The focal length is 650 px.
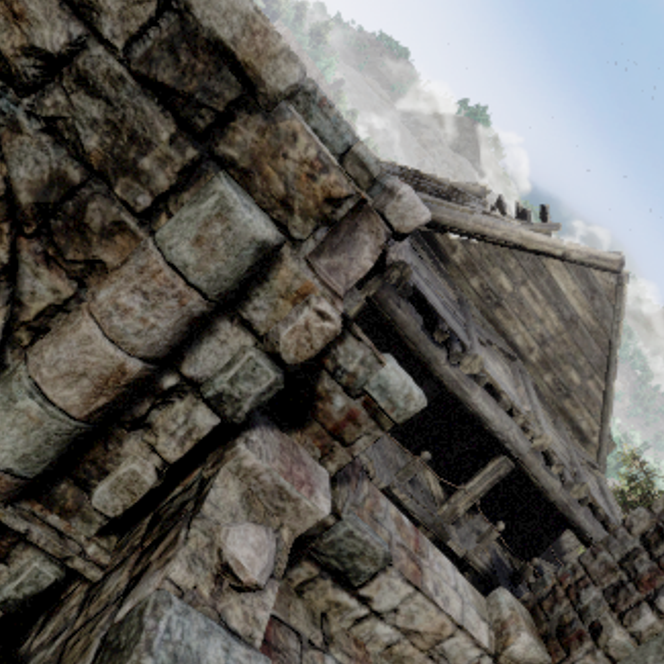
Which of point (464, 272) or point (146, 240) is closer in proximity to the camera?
point (146, 240)

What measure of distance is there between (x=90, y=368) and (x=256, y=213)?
121cm

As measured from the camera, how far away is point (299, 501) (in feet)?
13.8

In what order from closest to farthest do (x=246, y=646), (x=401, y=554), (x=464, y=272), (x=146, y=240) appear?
(x=246, y=646) → (x=146, y=240) → (x=401, y=554) → (x=464, y=272)

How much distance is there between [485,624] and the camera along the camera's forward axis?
20.9ft

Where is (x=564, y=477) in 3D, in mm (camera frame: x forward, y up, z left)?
(12961, -3030, -4880)

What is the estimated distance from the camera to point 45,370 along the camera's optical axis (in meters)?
3.69

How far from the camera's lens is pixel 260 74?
3.52m

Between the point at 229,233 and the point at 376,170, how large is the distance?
2238 millimetres

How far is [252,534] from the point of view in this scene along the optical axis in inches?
147

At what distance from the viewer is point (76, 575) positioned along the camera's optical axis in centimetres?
453

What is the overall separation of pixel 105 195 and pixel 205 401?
121cm

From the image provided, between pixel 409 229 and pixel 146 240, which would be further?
pixel 409 229

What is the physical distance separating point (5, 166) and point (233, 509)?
2130 millimetres

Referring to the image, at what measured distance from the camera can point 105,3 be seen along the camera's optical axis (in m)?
3.44

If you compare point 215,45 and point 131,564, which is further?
point 131,564

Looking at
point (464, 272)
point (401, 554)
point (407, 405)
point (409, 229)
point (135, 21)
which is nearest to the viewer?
point (135, 21)

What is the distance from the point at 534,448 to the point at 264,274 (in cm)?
980

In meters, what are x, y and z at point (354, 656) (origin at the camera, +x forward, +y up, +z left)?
(5.66, -3.02, -0.20)

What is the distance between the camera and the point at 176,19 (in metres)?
3.48

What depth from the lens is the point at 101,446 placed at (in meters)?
4.07

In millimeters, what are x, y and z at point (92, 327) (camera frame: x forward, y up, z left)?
(3650, -12, 1242)

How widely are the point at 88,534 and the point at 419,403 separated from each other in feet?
8.16
